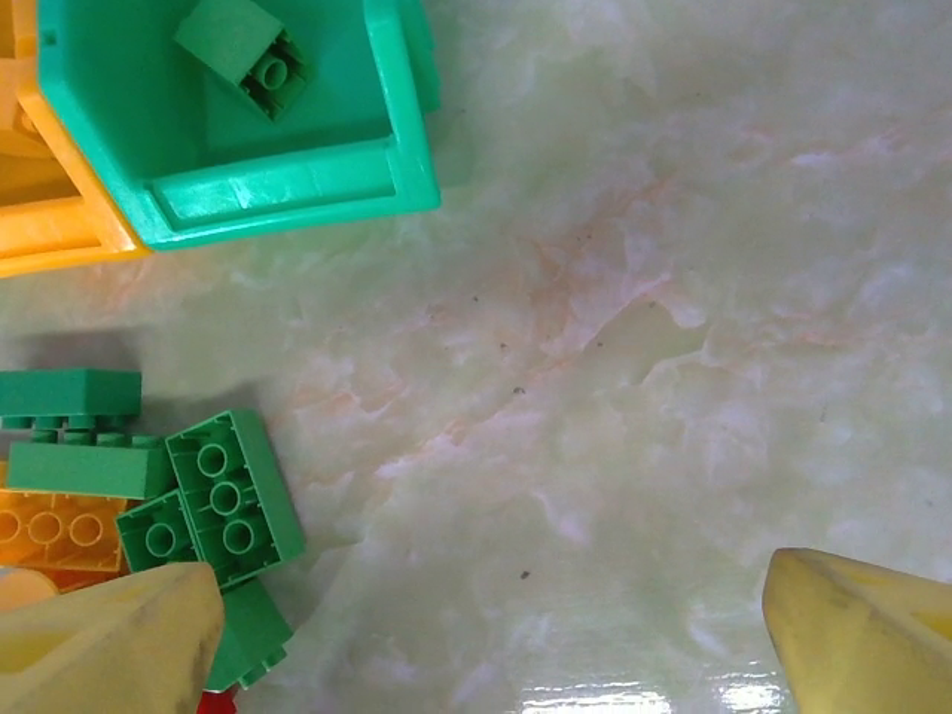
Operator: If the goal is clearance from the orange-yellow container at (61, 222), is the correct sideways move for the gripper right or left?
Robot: Right
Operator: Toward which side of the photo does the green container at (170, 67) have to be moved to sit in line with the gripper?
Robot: Right
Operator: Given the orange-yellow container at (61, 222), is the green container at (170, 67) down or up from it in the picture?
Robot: Up
